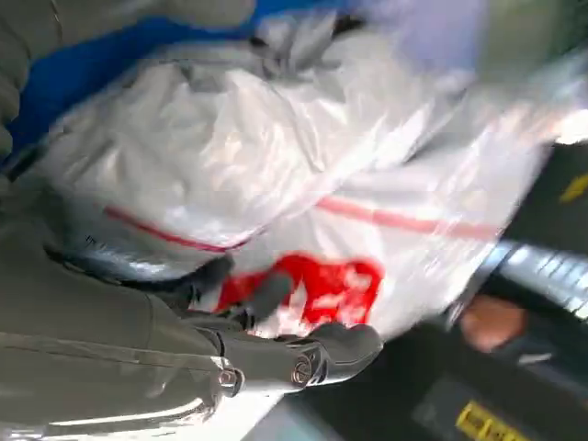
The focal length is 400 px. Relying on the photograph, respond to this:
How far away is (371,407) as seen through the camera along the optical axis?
36.9 centimetres

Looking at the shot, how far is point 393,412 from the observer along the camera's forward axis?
36.2 cm

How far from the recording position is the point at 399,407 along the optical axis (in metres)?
0.365

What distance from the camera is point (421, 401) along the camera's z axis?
1.214 feet

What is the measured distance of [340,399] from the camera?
37.9 cm

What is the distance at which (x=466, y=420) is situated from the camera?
1.167ft

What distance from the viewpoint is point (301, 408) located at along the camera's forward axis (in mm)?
377
